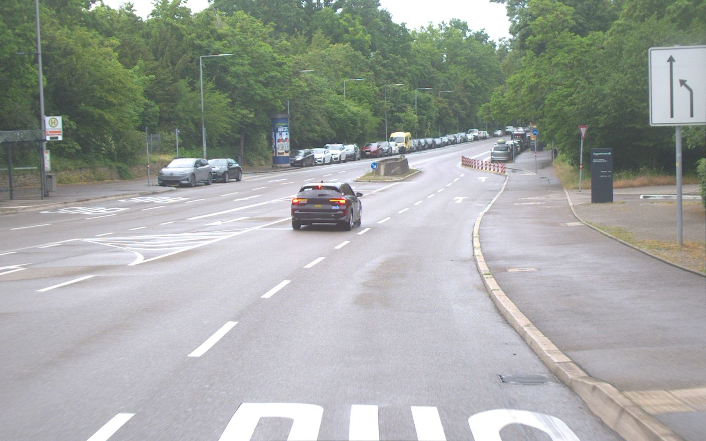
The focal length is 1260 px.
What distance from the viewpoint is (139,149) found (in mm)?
76340

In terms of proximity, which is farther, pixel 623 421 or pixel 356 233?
pixel 356 233

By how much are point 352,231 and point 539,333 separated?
74.2 feet

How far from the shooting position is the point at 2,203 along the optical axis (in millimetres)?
47391

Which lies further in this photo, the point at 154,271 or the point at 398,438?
the point at 154,271

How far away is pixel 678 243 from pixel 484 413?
19.8 meters

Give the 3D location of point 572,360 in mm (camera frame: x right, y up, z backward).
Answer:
(2024, -1309, -11488)

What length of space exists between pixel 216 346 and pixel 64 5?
50373mm

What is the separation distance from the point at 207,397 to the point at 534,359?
12.6ft

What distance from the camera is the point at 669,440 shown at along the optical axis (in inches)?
286

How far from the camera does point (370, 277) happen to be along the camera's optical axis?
73.4ft

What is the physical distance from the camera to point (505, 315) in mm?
16359

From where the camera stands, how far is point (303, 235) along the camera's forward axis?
3490cm

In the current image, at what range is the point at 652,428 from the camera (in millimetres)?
7631

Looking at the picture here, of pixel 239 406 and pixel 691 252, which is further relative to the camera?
pixel 691 252

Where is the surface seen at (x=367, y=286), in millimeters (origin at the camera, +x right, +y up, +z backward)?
(267, -1130, -20332)

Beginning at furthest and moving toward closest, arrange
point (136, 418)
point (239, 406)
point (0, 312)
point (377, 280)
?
point (377, 280) > point (0, 312) > point (239, 406) > point (136, 418)

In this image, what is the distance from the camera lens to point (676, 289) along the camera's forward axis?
18.3 metres

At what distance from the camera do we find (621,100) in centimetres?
6307

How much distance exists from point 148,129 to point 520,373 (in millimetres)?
68683

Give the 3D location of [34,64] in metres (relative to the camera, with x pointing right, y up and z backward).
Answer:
(-14.43, 6.84, -57.43)

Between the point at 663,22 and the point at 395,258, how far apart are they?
41393mm

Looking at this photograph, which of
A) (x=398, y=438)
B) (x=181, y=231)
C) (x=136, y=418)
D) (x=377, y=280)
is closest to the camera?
(x=398, y=438)
